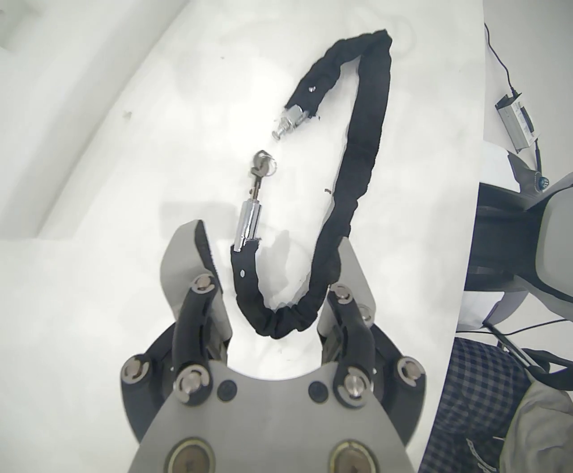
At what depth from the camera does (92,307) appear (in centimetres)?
19.5

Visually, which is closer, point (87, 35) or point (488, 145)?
point (87, 35)

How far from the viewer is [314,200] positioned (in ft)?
0.747

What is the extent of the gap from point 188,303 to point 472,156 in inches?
14.41

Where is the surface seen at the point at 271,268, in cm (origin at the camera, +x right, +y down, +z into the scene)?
(-0.3, 3.0, 22.3)

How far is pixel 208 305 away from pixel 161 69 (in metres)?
0.236

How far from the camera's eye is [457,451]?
1.372ft

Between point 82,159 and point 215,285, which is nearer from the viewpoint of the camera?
point 215,285

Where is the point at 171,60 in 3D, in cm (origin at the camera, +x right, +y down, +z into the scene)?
(-9.8, -17.2, 19.5)

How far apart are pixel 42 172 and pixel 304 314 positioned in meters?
0.260

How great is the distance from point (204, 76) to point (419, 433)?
1.688ft

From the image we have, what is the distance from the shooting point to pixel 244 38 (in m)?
0.205

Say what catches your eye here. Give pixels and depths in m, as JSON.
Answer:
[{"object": "shiny lock cylinder", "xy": [248, 221], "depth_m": 0.198}, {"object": "key", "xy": [261, 165], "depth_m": 0.209}]

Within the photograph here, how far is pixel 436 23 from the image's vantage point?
242mm

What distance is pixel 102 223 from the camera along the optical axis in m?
0.193

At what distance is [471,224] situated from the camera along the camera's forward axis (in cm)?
26.7

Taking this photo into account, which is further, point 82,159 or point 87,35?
point 82,159

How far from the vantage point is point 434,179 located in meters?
0.253
